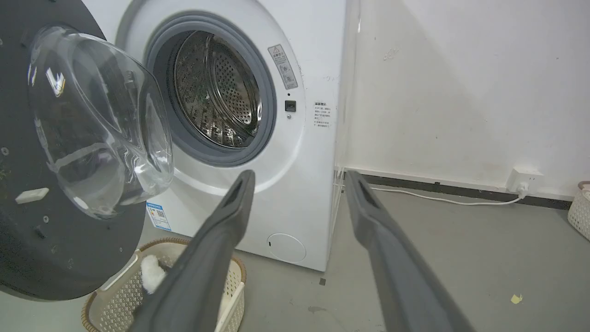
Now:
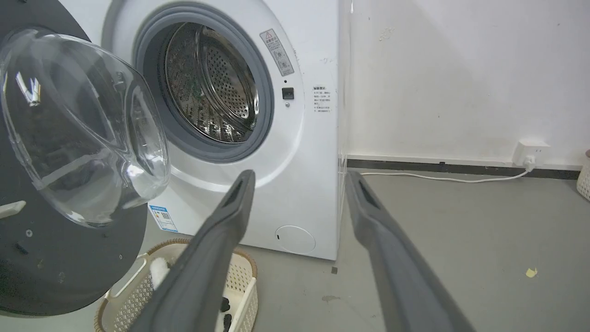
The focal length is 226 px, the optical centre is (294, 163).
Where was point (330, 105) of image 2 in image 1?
[329, 121]
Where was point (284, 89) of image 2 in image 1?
[287, 102]
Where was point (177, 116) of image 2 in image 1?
[181, 118]
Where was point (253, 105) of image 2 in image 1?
[256, 112]
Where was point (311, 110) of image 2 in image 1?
[311, 124]
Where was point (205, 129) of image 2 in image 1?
[208, 131]
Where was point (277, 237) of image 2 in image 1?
[269, 244]
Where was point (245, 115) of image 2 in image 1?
[247, 121]
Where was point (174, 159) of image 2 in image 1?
[175, 159]
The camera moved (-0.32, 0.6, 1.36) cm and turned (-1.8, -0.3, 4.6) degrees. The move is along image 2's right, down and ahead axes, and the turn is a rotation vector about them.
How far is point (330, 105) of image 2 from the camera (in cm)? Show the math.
In image 1: (329, 121)
Lens distortion: small
Without the rotation = (329, 121) rotated by (1.8, 0.3, -4.6) degrees = (327, 111)
Parallax in y = 111 - 105 = 6 px, too small to triangulate
Depth by eye ≈ 39.9 cm
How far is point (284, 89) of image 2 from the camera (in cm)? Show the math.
In image 1: (287, 102)
Lens distortion: small
Without the rotation = (287, 102) rotated by (1.8, 0.3, -4.6) degrees = (283, 95)
Parallax in y = 95 - 89 = 6 px, too small to triangulate
Depth by eye ≈ 42.5 cm
